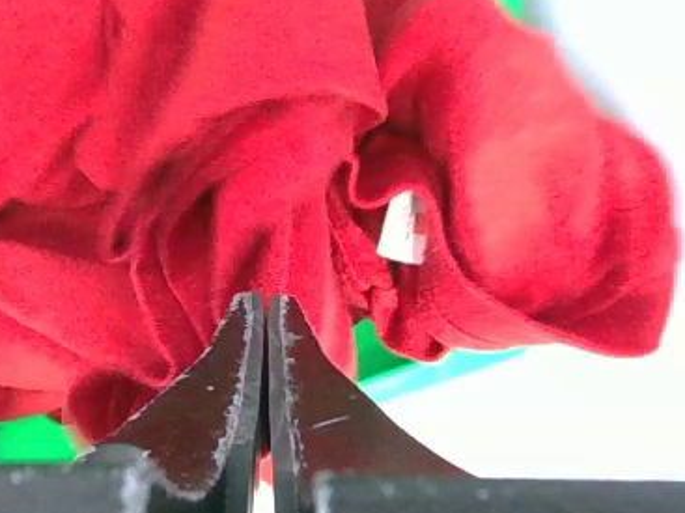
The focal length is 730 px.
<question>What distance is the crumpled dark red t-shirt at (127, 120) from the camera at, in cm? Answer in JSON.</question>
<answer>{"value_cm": 22.7}</answer>
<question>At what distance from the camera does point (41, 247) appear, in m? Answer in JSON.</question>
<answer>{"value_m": 0.226}</answer>
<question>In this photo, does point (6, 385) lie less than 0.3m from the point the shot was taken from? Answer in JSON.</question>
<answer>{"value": true}</answer>
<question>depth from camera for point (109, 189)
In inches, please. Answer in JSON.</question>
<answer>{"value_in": 9.1}</answer>
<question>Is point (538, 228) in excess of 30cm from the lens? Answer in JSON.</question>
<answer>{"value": false}</answer>
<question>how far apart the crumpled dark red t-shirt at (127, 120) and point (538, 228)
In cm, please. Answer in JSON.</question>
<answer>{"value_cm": 12.8}</answer>
